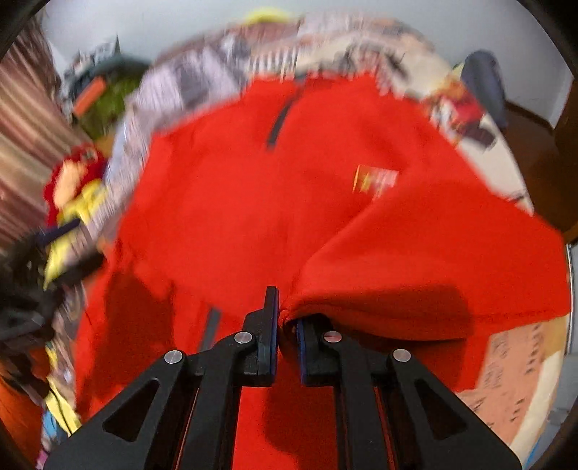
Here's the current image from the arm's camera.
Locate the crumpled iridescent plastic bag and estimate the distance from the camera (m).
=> This photo doesn't show any crumpled iridescent plastic bag.
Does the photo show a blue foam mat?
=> No.
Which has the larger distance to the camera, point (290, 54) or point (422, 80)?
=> Point (290, 54).
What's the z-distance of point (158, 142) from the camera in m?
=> Around 0.326 metres.
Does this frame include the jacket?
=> Yes.
